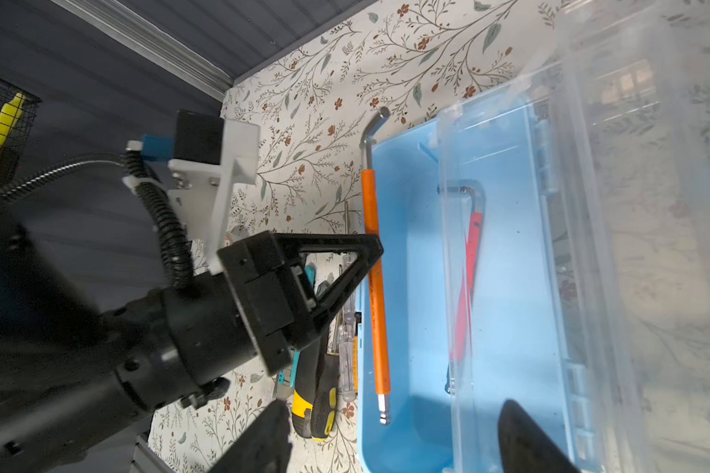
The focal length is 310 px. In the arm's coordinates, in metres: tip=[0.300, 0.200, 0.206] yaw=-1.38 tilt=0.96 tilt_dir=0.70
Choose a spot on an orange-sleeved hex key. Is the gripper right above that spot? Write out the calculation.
Orange-sleeved hex key: pixel (377, 281)
Where the gripper would land: (530, 377)
Error right in the picture ≈ -0.085 m
Error up in the picture ≈ 0.068 m
Picture right, in the arm's axes = (cos(yaw), sin(yaw)) = (cos(-1.38), sin(-1.38)) = (0.190, -0.982)
Picture up, in the arm's axes = (-sin(yaw), cos(yaw)) = (0.982, 0.190)
Move = error right × picture right + error up × picture up = -0.085 × (0.190, -0.982) + 0.068 × (0.982, 0.190) = (0.051, 0.096) m
Goal = tip + move = (0.300, 0.200) + (0.051, 0.096) = (0.351, 0.296) m
Distance to move = √(0.051² + 0.096²) = 0.109 m
Lined up (within 0.02 m)? 0.109 ≥ 0.02, so no
